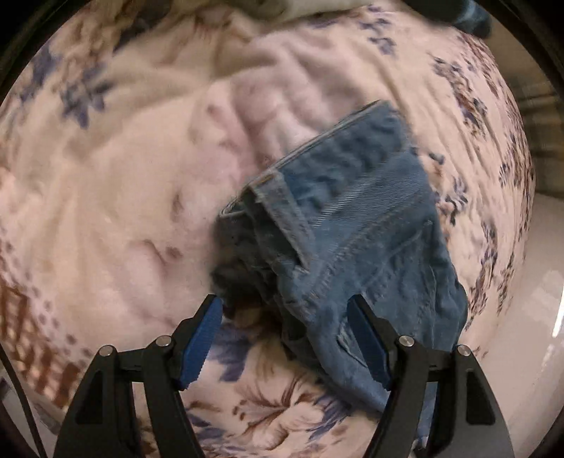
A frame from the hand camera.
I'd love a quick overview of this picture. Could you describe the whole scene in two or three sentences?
A crumpled piece of blue denim clothing lies on a rumpled, pale pinkish fabric with a floral print. Two black gripper fingers reach in from the bottom edge, on either side of the lower part of the denim. The view is rounded off by dark corners, as if seen through a wide-angle lens.
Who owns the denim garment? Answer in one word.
Unknown
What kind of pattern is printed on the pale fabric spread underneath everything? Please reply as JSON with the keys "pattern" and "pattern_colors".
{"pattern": "floral", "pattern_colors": ["blue", "brown"]}
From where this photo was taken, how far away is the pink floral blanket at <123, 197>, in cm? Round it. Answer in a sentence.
In this image, the depth of the pink floral blanket at <123, 197> is roughly 13 centimetres.
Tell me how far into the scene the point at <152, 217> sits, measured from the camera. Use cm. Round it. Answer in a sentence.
The z-distance from the camera to the point at <152, 217> is 14 centimetres.
